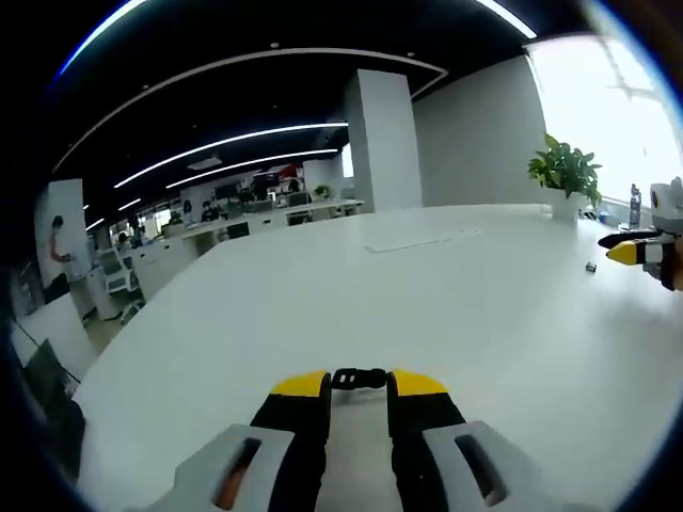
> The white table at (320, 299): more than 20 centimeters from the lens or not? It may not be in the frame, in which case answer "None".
yes
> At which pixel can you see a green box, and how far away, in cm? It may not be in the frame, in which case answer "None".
None
